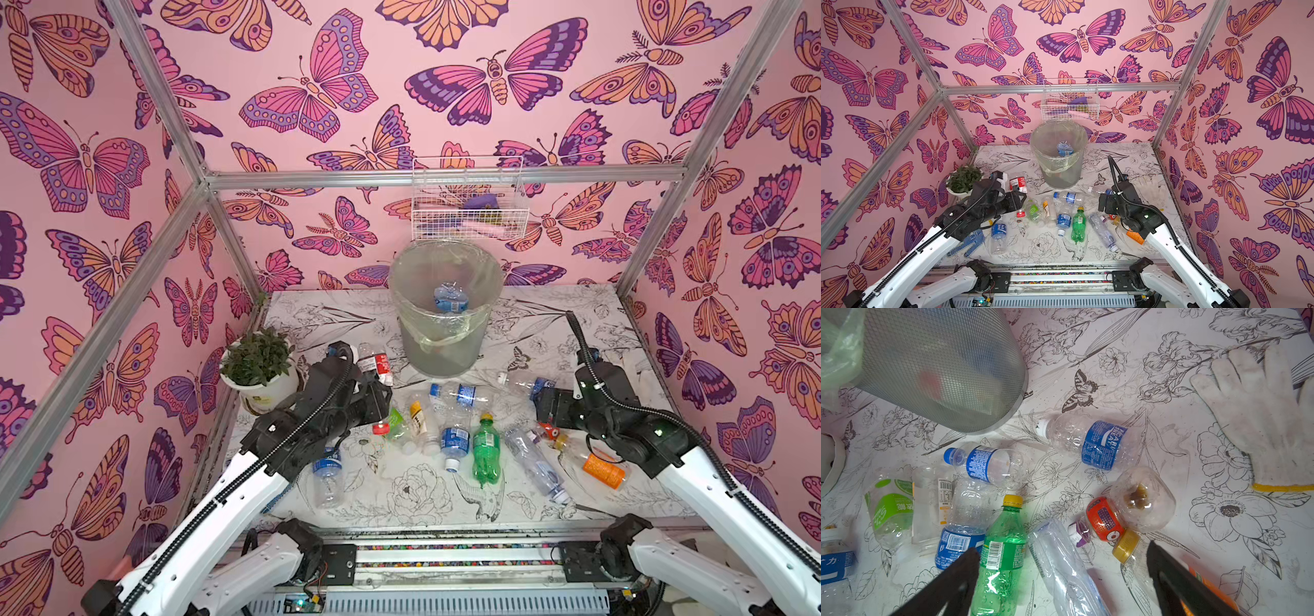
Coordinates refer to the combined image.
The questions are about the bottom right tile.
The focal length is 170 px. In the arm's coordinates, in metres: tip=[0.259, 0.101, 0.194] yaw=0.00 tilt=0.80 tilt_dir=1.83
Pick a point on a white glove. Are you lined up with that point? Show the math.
White glove: pixel (1258, 415)
Going straight down, the gripper lands at: (1091, 533)
Offset right in the picture ~ 0.247 m
Offset up in the picture ~ 0.157 m
Picture right, in the arm's axes = (cos(yaw), sin(yaw)) = (cos(0.00), sin(0.00)) = (1.000, 0.000)
Picture up, in the arm's axes = (-sin(yaw), cos(yaw)) = (0.000, 1.000)
Move = offset right * picture right + offset up * picture up = 0.247 * (1.000, 0.000) + 0.157 * (0.000, 1.000) = (0.247, 0.157) m
Goal = tip + move = (0.259, 0.101) + (0.247, 0.157) = (0.506, 0.258) m
Distance to move = sqrt(0.247**2 + 0.157**2) = 0.293 m
Lined up (within 0.02 m)? 0.293 >= 0.02, so no
